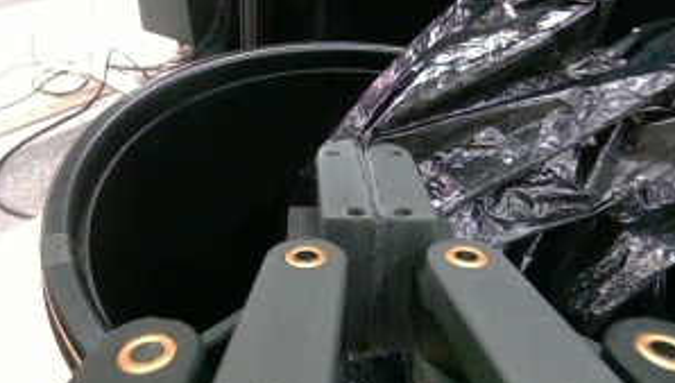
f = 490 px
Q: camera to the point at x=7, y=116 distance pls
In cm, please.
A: 179.3 cm
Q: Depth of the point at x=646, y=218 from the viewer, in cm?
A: 15.9 cm
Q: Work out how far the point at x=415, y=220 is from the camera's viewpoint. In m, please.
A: 0.091 m
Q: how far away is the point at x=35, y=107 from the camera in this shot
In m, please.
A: 1.862 m
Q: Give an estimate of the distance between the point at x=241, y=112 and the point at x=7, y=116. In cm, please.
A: 193.3 cm
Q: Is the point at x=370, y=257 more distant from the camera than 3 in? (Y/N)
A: Y
